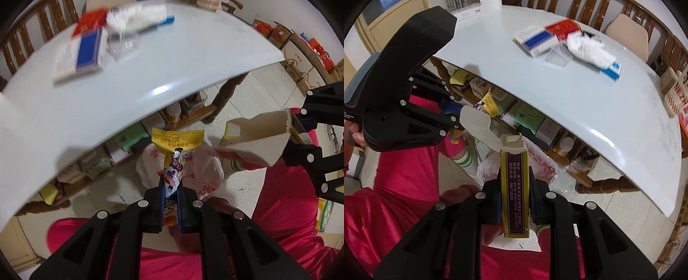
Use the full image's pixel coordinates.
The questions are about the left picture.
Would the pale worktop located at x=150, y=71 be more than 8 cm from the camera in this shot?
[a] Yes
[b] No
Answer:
[a]
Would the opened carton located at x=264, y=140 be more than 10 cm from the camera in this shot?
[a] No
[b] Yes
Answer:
[a]
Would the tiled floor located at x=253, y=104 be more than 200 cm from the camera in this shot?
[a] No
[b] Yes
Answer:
[a]
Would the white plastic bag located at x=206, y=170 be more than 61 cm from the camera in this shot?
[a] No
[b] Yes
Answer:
[a]
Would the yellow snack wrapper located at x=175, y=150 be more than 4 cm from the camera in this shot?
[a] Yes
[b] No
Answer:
[a]
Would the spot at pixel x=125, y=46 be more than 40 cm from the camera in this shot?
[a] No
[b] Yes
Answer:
[a]
